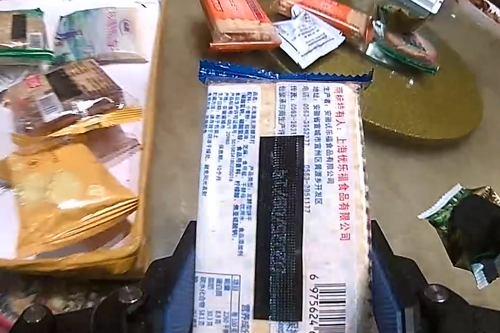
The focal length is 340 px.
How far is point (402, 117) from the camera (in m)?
0.33
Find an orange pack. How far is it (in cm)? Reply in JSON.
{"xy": [235, 17], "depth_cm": 31.0}
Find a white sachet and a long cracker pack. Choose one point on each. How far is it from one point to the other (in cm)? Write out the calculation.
White sachet: at (309, 39), depth: about 33.1 cm
Long cracker pack: at (282, 186), depth: about 10.9 cm
Gap across the image: about 11.8 cm
Depth gap = 33.1 - 10.9 = 22.2 cm
Total distance = sqrt(gap across the image^2 + depth gap^2) = sqrt(11.8^2 + 22.2^2) = 25.1 cm
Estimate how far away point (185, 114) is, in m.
0.28
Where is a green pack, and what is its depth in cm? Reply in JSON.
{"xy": [403, 42], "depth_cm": 38.9}
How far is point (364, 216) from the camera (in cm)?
10.4
